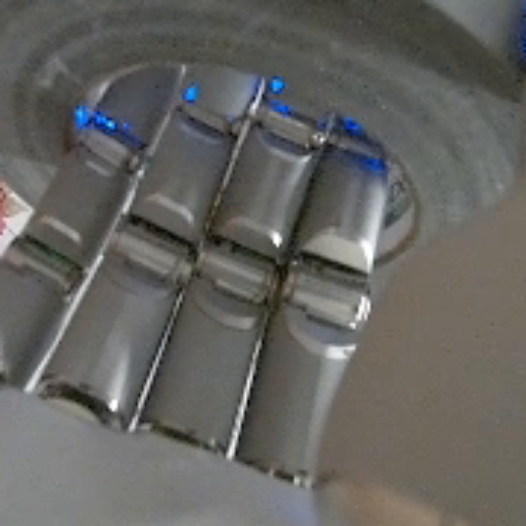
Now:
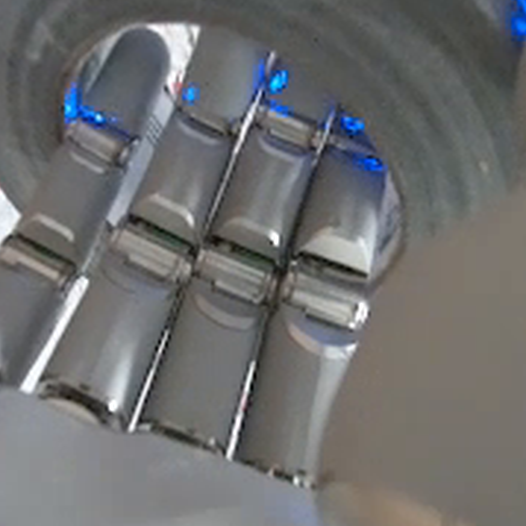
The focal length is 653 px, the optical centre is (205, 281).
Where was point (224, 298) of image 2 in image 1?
moved
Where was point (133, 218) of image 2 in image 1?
moved
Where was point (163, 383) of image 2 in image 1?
moved
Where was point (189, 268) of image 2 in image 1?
moved
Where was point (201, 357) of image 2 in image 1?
moved
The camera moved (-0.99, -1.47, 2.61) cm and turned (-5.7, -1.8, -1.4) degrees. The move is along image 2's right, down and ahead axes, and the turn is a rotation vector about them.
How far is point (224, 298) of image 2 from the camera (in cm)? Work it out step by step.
In image 1: it moved, so can't triangulate
Estimated depth ≈ 11.4 cm
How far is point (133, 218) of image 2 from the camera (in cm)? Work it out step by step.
In image 1: it moved, so can't triangulate
Estimated depth ≈ 11.7 cm
